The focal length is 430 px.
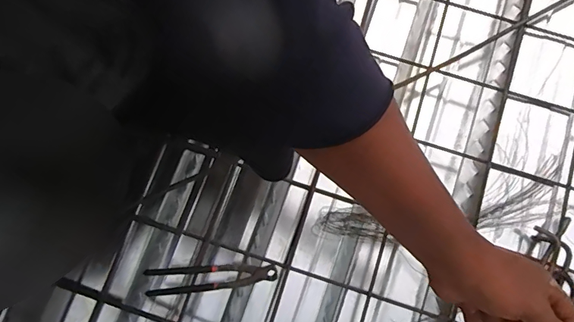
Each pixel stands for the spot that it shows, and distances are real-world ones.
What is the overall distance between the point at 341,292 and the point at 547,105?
564 mm

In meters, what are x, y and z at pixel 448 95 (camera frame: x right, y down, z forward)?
(0.370, -0.151, 0.988)

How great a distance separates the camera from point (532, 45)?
93.2cm

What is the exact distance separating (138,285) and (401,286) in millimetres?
547

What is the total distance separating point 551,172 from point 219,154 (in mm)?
659

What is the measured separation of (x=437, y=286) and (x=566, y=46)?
80.0cm

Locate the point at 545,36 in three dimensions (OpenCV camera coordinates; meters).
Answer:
(0.555, -0.267, 0.932)

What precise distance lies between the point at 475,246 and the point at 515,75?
69.5 centimetres

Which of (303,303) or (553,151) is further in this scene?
(553,151)

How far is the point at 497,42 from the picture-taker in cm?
96.8

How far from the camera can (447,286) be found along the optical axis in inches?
14.54

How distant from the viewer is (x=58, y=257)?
777 mm

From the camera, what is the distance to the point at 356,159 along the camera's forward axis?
1.117 ft

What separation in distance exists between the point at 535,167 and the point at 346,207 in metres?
0.387

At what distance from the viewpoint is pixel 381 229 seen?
809 mm

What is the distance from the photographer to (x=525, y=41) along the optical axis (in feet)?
3.039

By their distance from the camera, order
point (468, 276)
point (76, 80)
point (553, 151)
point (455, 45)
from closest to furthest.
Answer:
point (76, 80) → point (468, 276) → point (553, 151) → point (455, 45)

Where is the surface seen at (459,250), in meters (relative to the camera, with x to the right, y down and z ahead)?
(0.138, 0.072, 0.343)

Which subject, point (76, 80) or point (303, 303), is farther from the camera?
point (303, 303)

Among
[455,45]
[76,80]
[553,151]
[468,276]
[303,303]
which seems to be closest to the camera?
[76,80]

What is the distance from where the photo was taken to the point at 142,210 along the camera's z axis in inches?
30.67

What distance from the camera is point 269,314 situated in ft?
2.556

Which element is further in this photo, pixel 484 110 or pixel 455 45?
pixel 455 45
